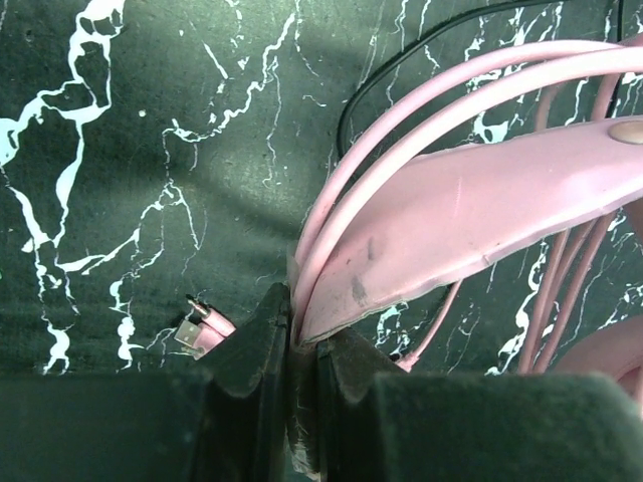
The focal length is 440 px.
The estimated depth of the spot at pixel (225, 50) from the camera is 0.20 m.
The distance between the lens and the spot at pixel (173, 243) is 0.23 m.
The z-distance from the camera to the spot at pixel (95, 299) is 0.22 m.
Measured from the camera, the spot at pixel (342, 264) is 0.11 m away.
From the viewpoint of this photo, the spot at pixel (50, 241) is 0.20 m away.
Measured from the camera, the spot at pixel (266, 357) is 0.08 m away.
